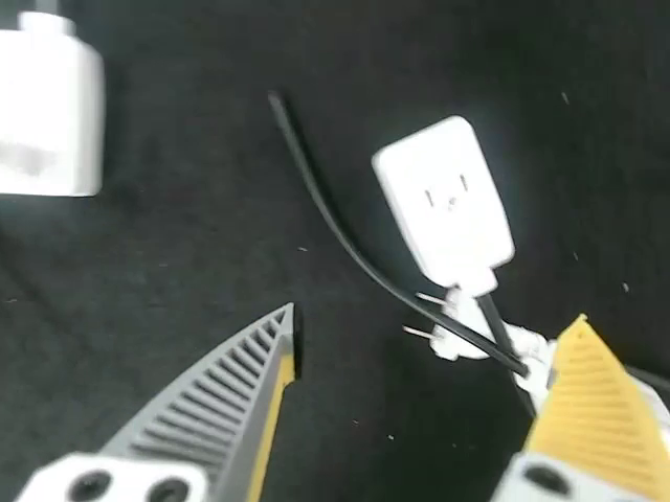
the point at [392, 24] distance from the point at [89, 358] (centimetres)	15.9
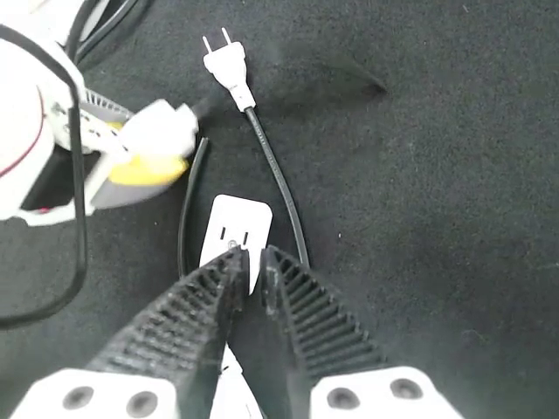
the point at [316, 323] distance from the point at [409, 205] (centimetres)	12.6
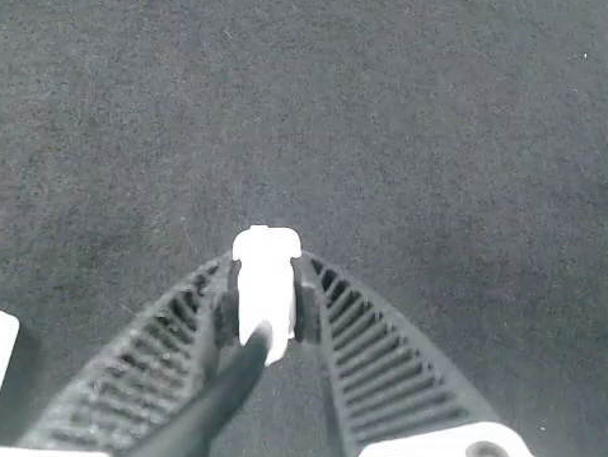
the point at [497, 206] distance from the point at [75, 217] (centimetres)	16.1
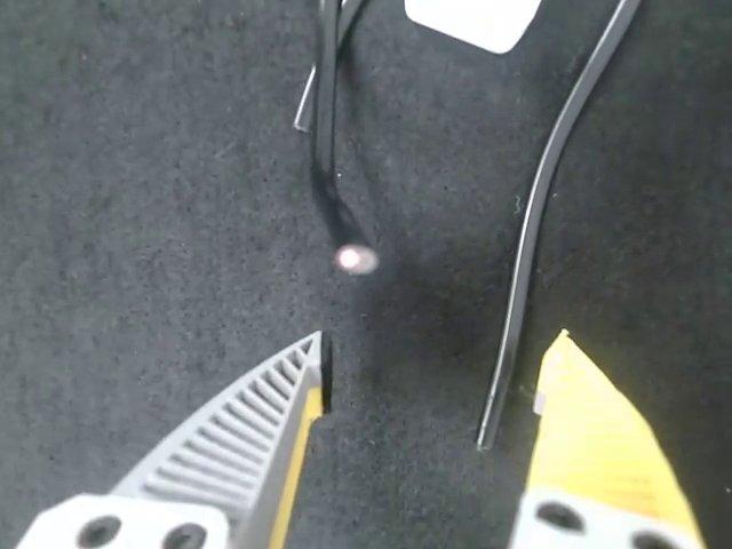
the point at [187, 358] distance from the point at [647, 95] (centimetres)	13.9
